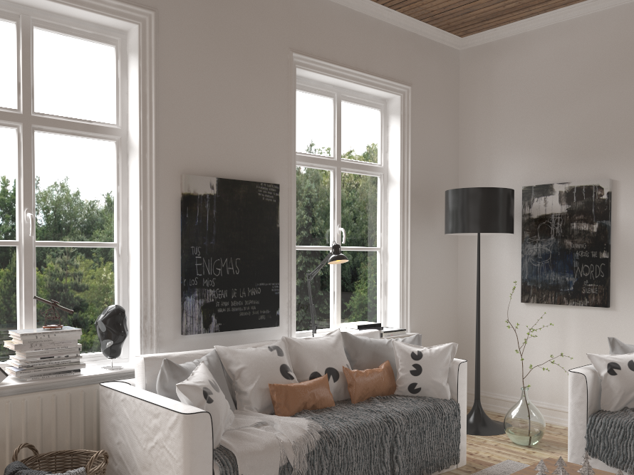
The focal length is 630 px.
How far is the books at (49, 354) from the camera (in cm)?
314.8
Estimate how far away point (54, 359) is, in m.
3.147
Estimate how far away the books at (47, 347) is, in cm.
316.2
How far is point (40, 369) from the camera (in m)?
3.136
